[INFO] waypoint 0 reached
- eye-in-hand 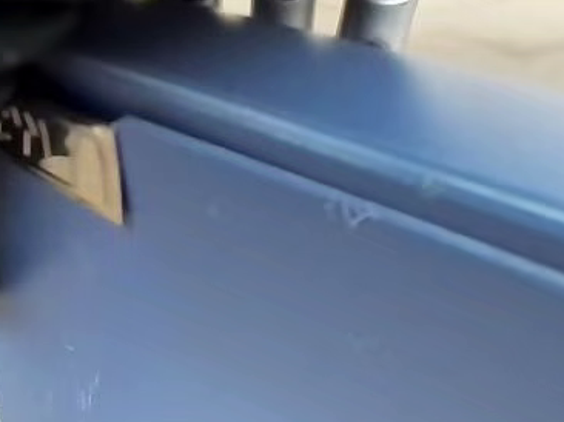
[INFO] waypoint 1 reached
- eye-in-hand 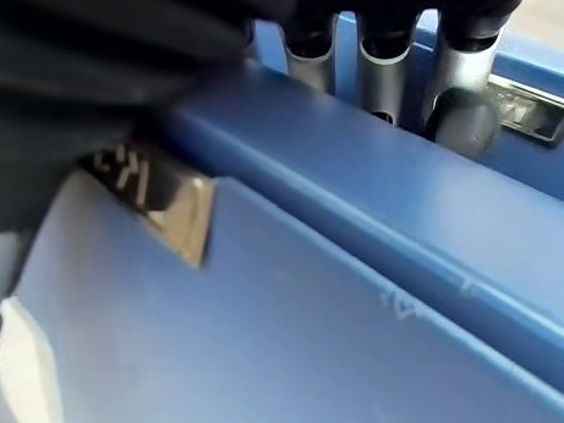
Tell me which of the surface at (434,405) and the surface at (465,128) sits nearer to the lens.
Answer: The surface at (434,405).
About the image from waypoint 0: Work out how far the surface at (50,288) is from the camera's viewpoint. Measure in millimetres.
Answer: ~91 mm.
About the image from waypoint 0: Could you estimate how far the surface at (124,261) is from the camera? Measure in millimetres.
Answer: ~80 mm.
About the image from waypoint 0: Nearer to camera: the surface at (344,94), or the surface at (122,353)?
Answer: The surface at (344,94).
